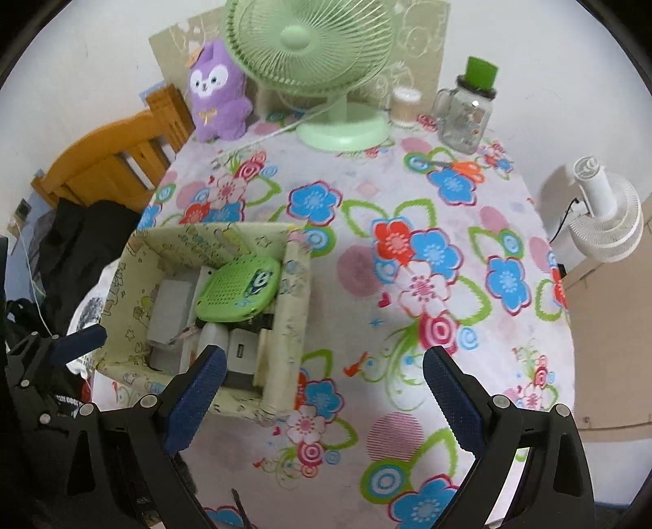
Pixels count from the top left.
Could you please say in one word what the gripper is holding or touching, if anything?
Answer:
Nothing
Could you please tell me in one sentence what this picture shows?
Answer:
A robot gripper is open in front of a table with a flowery cloth, which holds a patterned box of small items, a green fan, a purple plush toy and a glass jar.
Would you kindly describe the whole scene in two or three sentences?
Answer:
A table covered with a colourful floral cloth stands against a white wall, with a wooden chair and some dark fabric to its left. On it are an open patterned box containing a bright green object and several white items, along with a pale green fan, a purple plush toy, a green-topped glass jar and orange-handled scissors. A small white fan is at the right, and dark gripper parts with blue pads are in the foreground.
Compute the norm of the vector from the white charger block at [241, 352] to the flower-patterned counter at [408, 212]. Give it in centimeters. Answer in JSON.
Answer:
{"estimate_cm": 26.9}
At what distance from the camera does the flower-patterned counter at [408, 212] appear, in centimeters? Answer in JSON.
Answer:
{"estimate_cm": 32.0}
